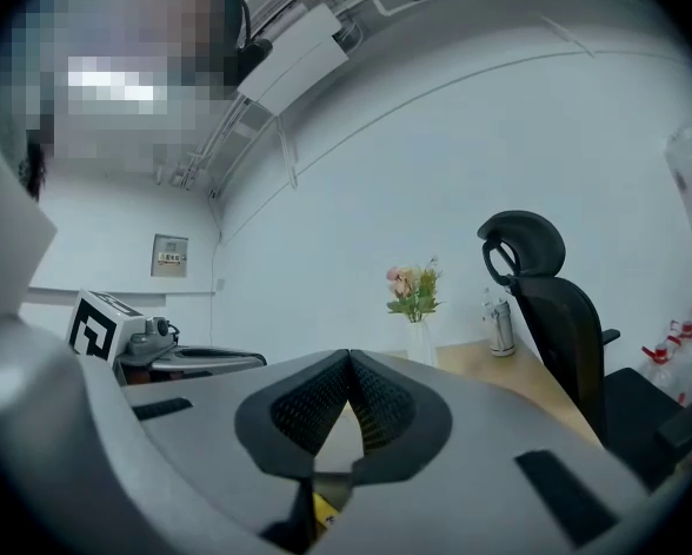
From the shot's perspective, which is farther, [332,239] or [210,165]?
[210,165]

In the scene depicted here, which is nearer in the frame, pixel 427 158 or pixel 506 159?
pixel 506 159

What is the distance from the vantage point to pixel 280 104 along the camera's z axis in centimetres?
115.2

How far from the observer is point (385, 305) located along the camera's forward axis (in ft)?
2.957

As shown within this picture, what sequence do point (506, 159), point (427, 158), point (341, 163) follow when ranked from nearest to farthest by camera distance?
1. point (506, 159)
2. point (427, 158)
3. point (341, 163)

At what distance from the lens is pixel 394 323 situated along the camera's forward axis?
87.1 centimetres

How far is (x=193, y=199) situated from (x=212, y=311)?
1.664 m

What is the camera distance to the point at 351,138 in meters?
1.027

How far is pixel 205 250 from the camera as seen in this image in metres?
2.113

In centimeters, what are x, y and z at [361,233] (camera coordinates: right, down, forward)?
(8.9, -24.7, 98.2)

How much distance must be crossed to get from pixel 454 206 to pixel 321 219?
0.811m

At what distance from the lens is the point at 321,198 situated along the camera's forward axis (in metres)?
1.164

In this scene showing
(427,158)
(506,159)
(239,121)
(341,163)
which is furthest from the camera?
(239,121)

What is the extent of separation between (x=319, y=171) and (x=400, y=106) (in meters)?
0.723

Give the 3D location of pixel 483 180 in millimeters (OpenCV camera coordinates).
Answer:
(626, -433, 616)

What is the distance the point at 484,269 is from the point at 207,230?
121.51 inches

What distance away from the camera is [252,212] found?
5.710 feet

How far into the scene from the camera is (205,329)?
1912mm

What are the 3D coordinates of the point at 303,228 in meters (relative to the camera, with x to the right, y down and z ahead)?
(-0.319, -0.362, 1.263)

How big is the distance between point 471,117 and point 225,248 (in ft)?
9.325

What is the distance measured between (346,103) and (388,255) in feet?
4.337

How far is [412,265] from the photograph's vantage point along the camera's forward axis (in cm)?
82.1

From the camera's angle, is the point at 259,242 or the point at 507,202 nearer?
the point at 507,202
